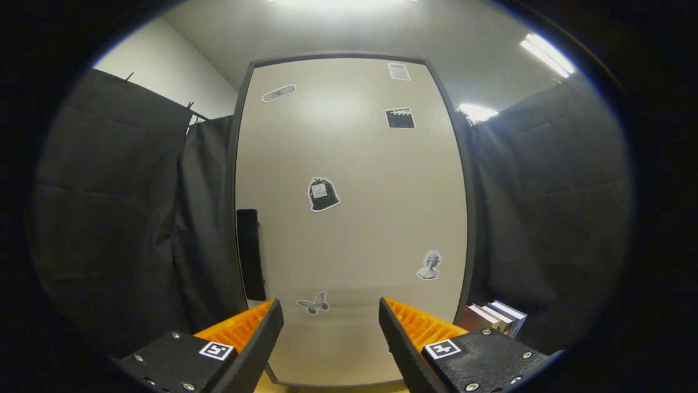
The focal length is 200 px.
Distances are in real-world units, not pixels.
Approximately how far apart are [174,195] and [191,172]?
7.91 inches

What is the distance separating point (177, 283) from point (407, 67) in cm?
139.9

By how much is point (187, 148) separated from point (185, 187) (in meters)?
0.34

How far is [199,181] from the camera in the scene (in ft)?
3.23

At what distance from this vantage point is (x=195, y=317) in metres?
0.70

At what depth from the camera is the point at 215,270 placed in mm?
844

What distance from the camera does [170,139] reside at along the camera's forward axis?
2.905ft

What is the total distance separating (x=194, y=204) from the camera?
929mm

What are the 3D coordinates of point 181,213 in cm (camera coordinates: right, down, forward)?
(-95.5, 8.8, 88.3)

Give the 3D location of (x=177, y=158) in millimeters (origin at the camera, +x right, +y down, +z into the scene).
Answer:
(-1085, -320, 950)

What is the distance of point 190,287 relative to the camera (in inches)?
30.26

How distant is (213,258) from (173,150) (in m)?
0.83

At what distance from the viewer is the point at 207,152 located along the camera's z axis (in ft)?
3.47

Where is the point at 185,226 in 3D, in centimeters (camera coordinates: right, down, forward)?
(-91.3, 16.8, 86.7)

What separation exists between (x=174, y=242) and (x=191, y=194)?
345 mm

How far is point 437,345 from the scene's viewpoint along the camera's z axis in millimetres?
68

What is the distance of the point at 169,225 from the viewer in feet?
2.65
